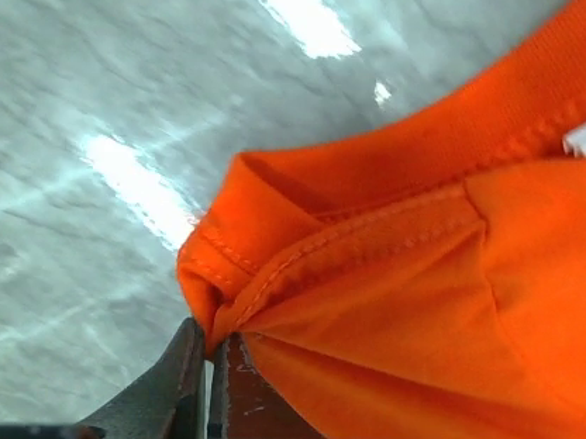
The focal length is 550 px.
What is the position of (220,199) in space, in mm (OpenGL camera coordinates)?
(-20, 5, -149)

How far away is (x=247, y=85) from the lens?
0.474ft

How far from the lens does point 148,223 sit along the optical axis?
6.00 inches

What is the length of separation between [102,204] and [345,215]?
0.068 m

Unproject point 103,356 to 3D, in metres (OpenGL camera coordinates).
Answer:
(-0.058, -0.042, -0.161)

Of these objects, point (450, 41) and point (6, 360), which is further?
point (6, 360)

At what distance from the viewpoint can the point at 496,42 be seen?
0.141 metres

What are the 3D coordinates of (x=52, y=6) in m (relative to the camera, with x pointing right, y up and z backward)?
(-0.062, 0.055, -0.142)

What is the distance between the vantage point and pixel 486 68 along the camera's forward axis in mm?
142

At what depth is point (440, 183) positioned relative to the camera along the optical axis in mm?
145

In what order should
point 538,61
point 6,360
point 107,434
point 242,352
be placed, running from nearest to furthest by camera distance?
point 107,434, point 242,352, point 538,61, point 6,360

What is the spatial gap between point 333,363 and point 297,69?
3.06 inches

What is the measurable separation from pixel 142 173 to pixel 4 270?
0.053 m

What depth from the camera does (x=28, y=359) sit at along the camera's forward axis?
0.162 meters

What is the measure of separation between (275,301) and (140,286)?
0.040m

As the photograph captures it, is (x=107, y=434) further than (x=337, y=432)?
No

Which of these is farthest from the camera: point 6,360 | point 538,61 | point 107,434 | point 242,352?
point 6,360

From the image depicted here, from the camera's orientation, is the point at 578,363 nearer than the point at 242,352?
No

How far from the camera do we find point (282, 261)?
0.480 ft

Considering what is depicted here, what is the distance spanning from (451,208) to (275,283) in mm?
49

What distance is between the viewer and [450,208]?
144mm

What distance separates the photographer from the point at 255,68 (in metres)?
0.144

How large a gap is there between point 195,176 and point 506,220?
8.0cm
